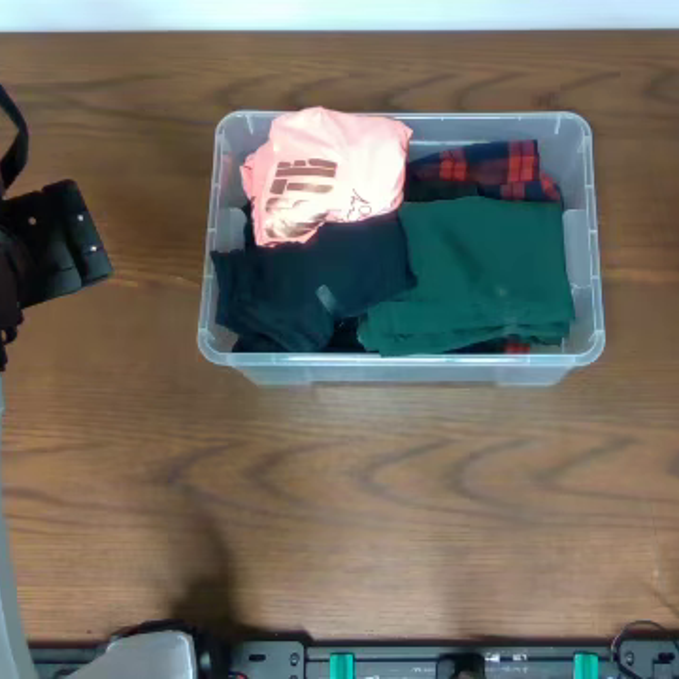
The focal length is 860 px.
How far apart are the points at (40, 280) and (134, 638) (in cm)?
30.9
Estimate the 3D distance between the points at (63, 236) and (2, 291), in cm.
14.4
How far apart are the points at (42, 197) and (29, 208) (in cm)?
1.0
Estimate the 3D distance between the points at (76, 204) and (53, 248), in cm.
3.9
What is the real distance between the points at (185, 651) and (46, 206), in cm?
36.2
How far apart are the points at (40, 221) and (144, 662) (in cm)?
30.9
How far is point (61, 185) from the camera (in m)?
0.555
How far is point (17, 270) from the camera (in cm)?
43.7
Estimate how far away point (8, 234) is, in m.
0.478
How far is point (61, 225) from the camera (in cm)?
53.5
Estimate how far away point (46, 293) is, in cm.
54.0
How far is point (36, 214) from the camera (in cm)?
52.9
